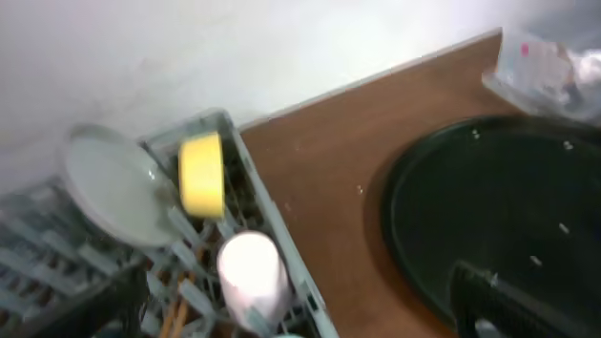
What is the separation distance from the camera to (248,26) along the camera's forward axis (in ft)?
1.658

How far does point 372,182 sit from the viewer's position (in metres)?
0.461

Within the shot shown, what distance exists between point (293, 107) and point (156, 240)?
373 millimetres

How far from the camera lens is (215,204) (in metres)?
0.373

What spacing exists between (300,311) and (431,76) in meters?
0.513

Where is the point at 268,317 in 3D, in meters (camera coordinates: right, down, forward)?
(-0.031, 0.143, 0.299)

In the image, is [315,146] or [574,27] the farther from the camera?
[574,27]

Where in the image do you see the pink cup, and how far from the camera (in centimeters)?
[249, 273], 28.0 centimeters

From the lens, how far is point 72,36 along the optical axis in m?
0.433

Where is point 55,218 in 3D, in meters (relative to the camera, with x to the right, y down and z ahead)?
(-0.353, 0.071, 0.442)

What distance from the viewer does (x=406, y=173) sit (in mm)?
455

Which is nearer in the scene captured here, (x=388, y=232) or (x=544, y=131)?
(x=388, y=232)

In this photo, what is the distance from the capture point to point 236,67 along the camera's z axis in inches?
21.31

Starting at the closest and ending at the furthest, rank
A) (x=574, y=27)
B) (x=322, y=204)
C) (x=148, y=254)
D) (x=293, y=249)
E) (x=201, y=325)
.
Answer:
(x=293, y=249) → (x=201, y=325) → (x=148, y=254) → (x=322, y=204) → (x=574, y=27)

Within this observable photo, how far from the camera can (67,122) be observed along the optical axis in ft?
1.641

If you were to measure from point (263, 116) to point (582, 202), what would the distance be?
508 mm

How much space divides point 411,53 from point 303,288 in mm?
566

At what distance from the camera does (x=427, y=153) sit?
47.4cm
